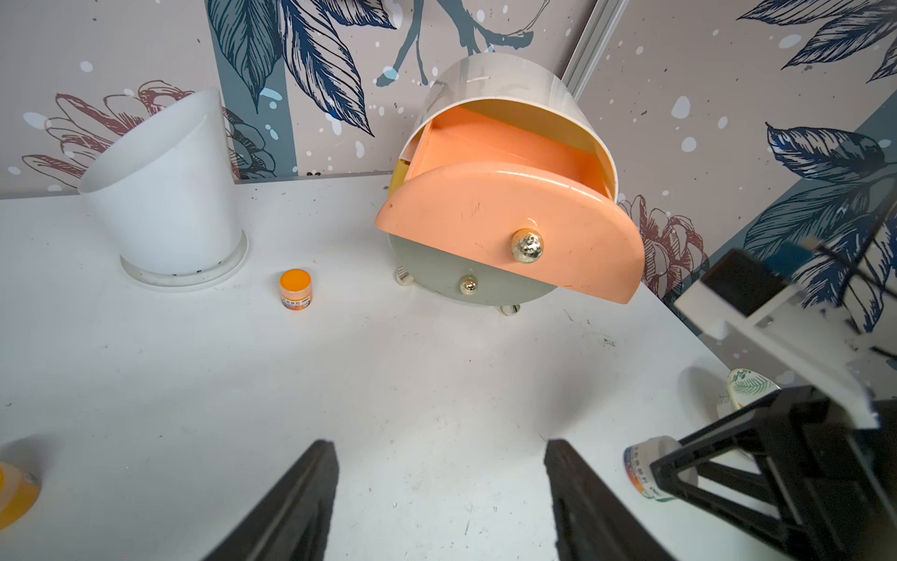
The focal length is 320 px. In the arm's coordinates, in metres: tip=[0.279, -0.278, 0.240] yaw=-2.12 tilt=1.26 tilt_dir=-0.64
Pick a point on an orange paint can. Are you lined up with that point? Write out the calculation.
Orange paint can: pixel (295, 289)
Going straight down, the gripper lands at: (366, 548)
Gap right in the picture ≈ -0.115 m
Gap up in the picture ≈ 0.202 m
Picture right, in the arm's axes = (cos(yaw), sin(yaw)) = (cos(-2.12), sin(-2.12)) = (-0.522, -0.853)
Picture up, in the arm's axes = (-sin(yaw), cos(yaw)) = (0.853, -0.522)
Move = gap right × picture right + gap up × picture up = -0.115 × (-0.522, -0.853) + 0.202 × (0.853, -0.522) = (0.232, -0.007) m
New position = tip + move = (0.279, -0.278) + (0.232, -0.007) = (0.511, -0.285) m
Length of the move = √(0.232² + (-0.007)²) = 0.232 m
Lined up (within 0.02 m)? 0.232 ≥ 0.02, so no
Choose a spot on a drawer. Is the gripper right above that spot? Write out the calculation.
Drawer: pixel (486, 92)
Going straight down, the gripper lands at: (366, 548)
Gap right in the picture ≈ 0.032 m
Gap up in the picture ≈ 0.262 m
Picture right, in the arm's axes = (cos(yaw), sin(yaw)) = (cos(-2.12), sin(-2.12)) = (-0.522, -0.853)
Picture up, in the arm's axes = (-sin(yaw), cos(yaw)) = (0.853, -0.522)
Move = gap right × picture right + gap up × picture up = 0.032 × (-0.522, -0.853) + 0.262 × (0.853, -0.522) = (0.207, -0.164) m
New position = tip + move = (0.279, -0.278) + (0.207, -0.164) = (0.486, -0.442) m
Length of the move = √(0.207² + (-0.164)²) = 0.264 m
Lined up (within 0.02 m)? 0.264 ≥ 0.02, so no
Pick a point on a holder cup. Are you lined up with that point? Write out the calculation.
Holder cup: pixel (165, 183)
Going straight down, the gripper lands at: (366, 548)
Gap right in the picture ≈ -0.212 m
Gap up in the picture ≈ 0.200 m
Picture right, in the arm's axes = (cos(yaw), sin(yaw)) = (cos(-2.12), sin(-2.12)) = (-0.522, -0.853)
Picture up, in the arm's axes = (-sin(yaw), cos(yaw)) = (0.853, -0.522)
Move = gap right × picture right + gap up × picture up = -0.212 × (-0.522, -0.853) + 0.200 × (0.853, -0.522) = (0.281, 0.076) m
New position = tip + move = (0.279, -0.278) + (0.281, 0.076) = (0.560, -0.202) m
Length of the move = √(0.281² + 0.076²) = 0.291 m
Lined up (within 0.02 m)? 0.291 ≥ 0.02, so no
